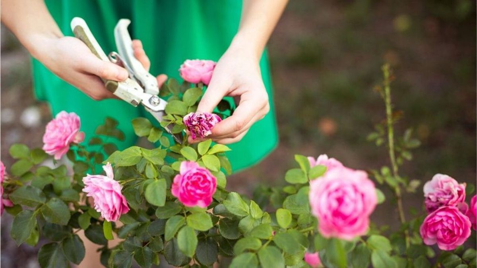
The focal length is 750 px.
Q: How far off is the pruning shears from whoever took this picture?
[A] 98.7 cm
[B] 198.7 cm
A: [A] 98.7 cm
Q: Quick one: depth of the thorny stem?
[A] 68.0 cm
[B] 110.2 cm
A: [B] 110.2 cm
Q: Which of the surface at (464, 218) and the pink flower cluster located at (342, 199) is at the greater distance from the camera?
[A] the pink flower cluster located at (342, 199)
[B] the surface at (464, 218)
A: [B] the surface at (464, 218)
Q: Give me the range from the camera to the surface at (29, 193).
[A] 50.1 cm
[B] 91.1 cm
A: [B] 91.1 cm
